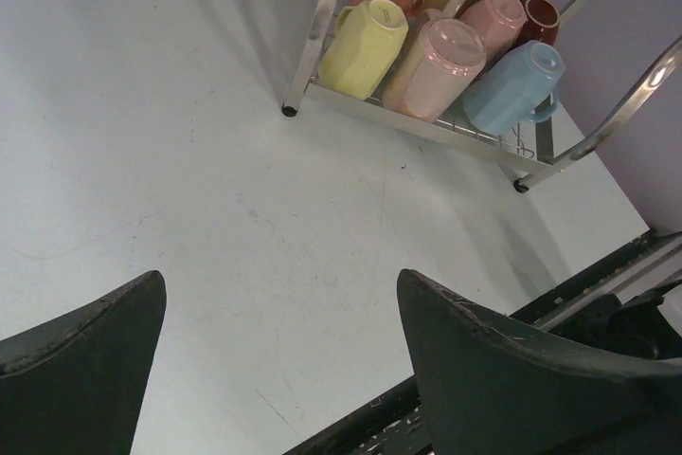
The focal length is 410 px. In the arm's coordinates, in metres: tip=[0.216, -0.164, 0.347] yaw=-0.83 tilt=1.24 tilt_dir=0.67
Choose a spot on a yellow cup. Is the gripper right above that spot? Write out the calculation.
Yellow cup: pixel (364, 47)
Spot straight below the gripper: (218, 347)
Gap right in the picture ≈ 0.143 m
Gap up in the picture ≈ 0.328 m
Picture right, in the arm's axes = (cos(yaw), sin(yaw)) = (cos(-0.83), sin(-0.83)) = (0.675, -0.738)
Picture up, in the arm's axes = (-sin(yaw), cos(yaw)) = (0.738, 0.675)
Move = gap right × picture right + gap up × picture up = 0.143 × (0.675, -0.738) + 0.328 × (0.738, 0.675) = (0.339, 0.116) m
New position = tip + move = (0.216, -0.164) + (0.339, 0.116) = (0.555, -0.048) m
Length of the move = √(0.339² + 0.116²) = 0.358 m
Lined up (within 0.02 m)? 0.358 ≥ 0.02, so no
